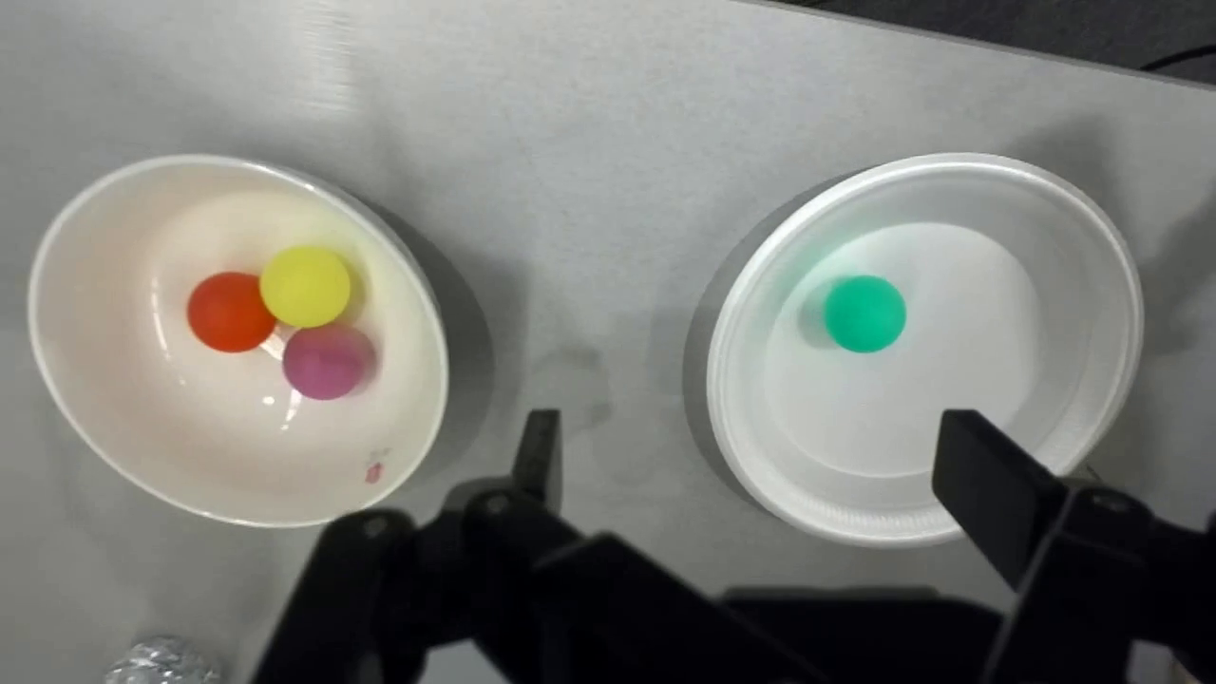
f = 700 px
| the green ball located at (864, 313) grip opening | 1.6 in |
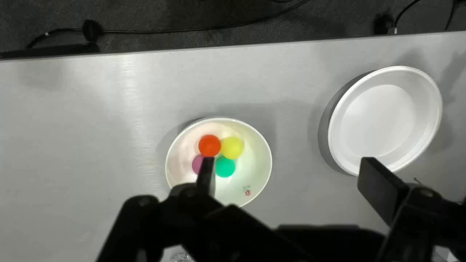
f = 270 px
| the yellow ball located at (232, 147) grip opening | 1.6 in |
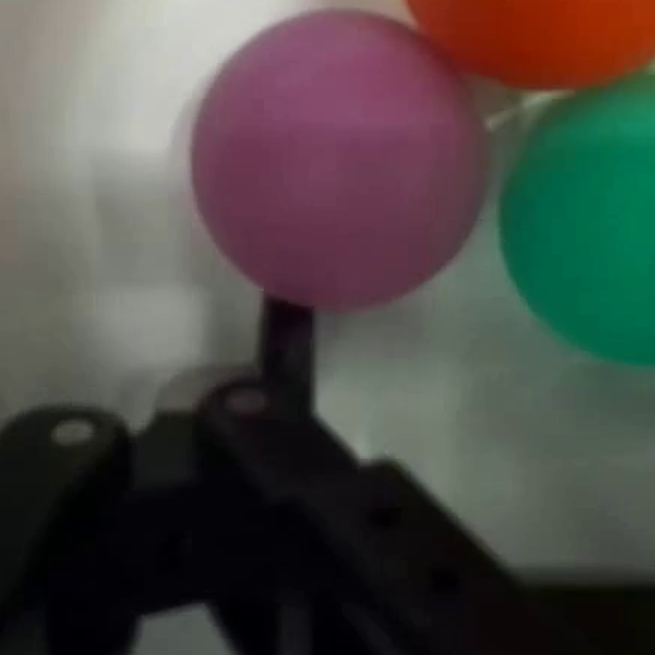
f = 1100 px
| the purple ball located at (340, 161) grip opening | 1.5 in |
